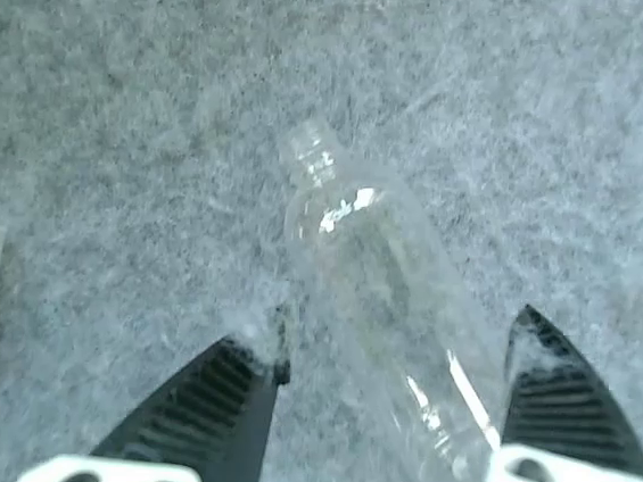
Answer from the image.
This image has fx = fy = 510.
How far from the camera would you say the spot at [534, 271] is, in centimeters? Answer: Around 17.8 cm.
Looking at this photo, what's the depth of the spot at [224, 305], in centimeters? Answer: I'd estimate 16.9 cm.
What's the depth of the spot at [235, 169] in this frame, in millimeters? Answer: I'd say 171 mm.
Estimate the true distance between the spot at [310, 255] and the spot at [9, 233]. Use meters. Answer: Best guess: 0.098 m.
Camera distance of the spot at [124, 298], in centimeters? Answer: The camera is 16.7 cm from the spot at [124, 298].
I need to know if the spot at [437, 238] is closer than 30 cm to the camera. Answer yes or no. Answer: yes
